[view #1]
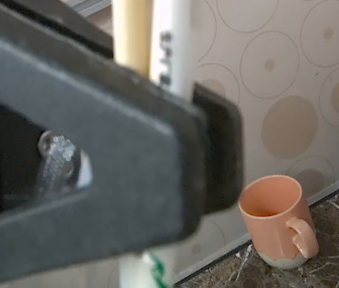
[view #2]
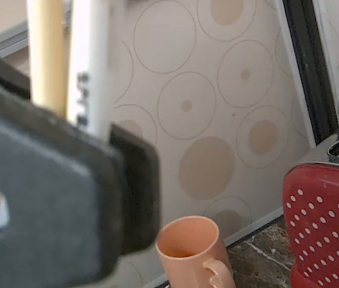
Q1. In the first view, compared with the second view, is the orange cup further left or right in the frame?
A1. Right

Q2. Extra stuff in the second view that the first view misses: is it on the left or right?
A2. Right

